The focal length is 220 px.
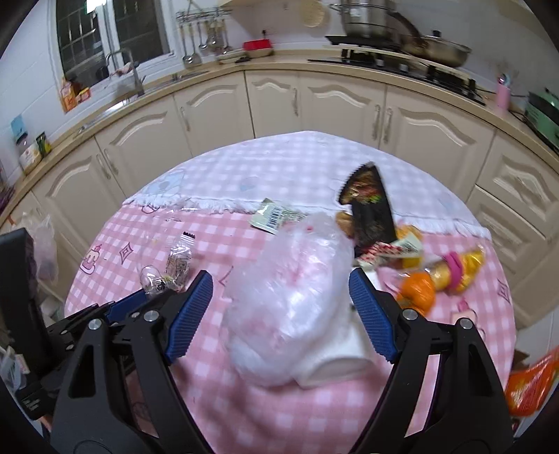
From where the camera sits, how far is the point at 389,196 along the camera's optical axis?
0.246m

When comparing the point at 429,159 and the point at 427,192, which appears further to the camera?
the point at 429,159

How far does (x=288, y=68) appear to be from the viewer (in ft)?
2.673

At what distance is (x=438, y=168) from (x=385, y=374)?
2.414ft

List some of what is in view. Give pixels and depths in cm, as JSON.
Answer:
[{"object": "translucent plastic bag", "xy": [289, 300], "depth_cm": 10.6}]

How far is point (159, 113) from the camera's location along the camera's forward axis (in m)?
0.819

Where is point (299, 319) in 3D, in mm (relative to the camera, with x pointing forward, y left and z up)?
(99, -9, -52)

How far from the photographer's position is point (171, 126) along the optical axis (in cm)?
90.0

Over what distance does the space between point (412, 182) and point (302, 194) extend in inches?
6.29

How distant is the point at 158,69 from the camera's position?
3.533 feet

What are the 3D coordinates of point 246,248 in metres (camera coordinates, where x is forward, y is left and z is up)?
(0.216, 0.035, -0.034)

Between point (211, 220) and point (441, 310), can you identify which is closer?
point (441, 310)

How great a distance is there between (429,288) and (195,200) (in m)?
0.279

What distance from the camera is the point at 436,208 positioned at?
22.2 centimetres

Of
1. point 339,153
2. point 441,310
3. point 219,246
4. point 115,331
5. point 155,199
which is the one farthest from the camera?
point 339,153

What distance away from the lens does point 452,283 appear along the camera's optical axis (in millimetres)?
142

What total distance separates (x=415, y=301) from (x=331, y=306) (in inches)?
2.91

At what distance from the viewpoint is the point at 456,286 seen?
142 millimetres
